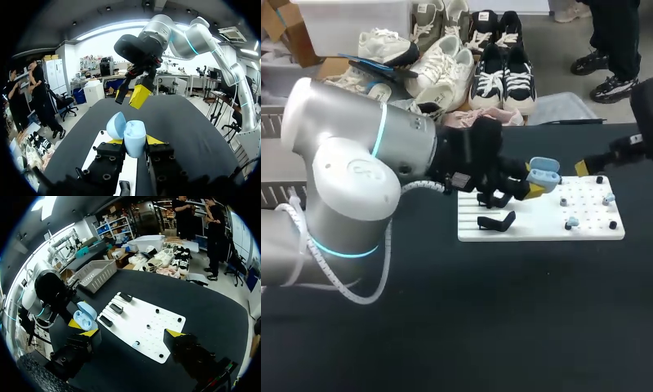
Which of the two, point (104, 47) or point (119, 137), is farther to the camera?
point (104, 47)

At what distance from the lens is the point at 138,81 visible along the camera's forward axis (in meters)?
0.145

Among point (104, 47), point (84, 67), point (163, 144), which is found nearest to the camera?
point (163, 144)

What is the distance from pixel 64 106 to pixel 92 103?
861 mm

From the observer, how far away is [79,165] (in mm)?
170

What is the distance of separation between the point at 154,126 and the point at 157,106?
18.6cm

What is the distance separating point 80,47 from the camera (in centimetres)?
255.6

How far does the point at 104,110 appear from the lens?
49.5 centimetres

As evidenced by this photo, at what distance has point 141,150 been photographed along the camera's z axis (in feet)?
0.299

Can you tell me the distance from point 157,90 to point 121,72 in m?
1.196

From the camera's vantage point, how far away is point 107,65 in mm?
2386

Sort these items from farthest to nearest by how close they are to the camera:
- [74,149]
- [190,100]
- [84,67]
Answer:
[84,67], [190,100], [74,149]

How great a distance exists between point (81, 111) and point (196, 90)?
14.203 ft

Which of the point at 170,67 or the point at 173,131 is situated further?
the point at 170,67

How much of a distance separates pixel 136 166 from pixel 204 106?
252.3 cm

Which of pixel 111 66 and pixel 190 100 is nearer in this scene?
pixel 190 100

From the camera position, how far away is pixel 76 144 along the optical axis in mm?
251

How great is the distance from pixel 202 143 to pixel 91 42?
157.67 inches

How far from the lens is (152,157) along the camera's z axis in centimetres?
6.7

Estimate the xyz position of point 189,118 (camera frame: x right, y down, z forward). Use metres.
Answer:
(0.261, 0.075, 0.359)

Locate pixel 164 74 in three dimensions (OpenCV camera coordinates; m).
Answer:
(0.710, -0.727, 2.015)

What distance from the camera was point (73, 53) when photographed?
2.536 m

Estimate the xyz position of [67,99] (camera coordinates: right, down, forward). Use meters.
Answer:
(-1.938, -0.096, 1.831)
